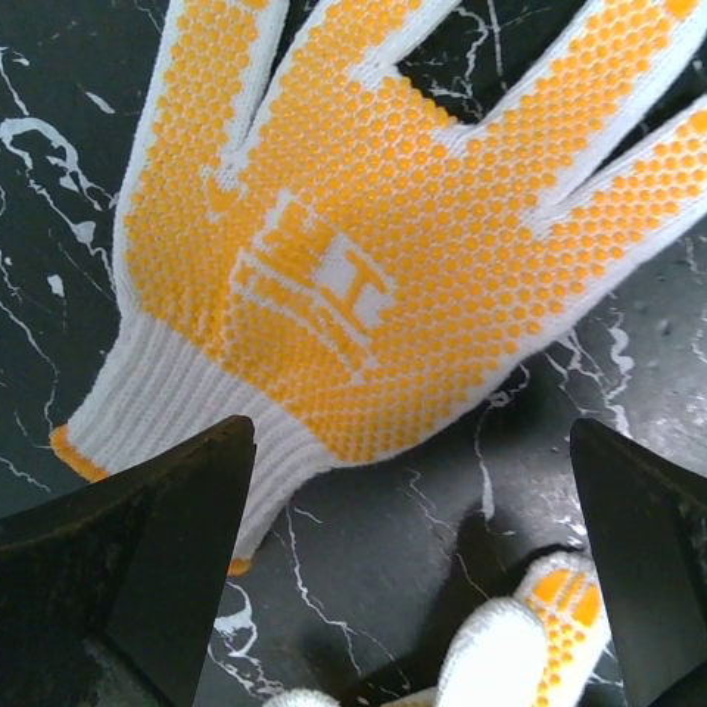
**With the origin at the yellow glove at pixel (529, 648) and x increasing to the right in the image, is the orange-palmed glove at pixel (342, 258)'s x coordinate positive or negative?**
negative

**If you walked around to the far side and faced the camera, would the orange-palmed glove at pixel (342, 258) be on your right or left relative to the yellow glove at pixel (529, 648)?**
right

